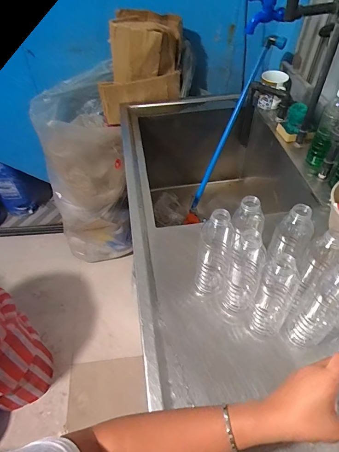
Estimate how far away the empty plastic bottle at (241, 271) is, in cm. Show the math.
Opposite edges: (254, 228), (232, 315)
True size ≈ 15.7 cm
Size in pixels = √((254 - 232)² + (315 - 228)²) = 90 px
Focal length ≈ 300 px
Depth = focal length · true size / size in pixels = 300 · 15.7 / 90 = 52.3 cm
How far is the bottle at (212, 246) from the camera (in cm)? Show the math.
Opposite edges: (220, 208), (208, 294)
True size ≈ 15.9 cm
Size in pixels = √((220 - 208)² + (294 - 208)²) = 87 px
Depth = focal length · true size / size in pixels = 300 · 15.9 / 87 = 54.8 cm
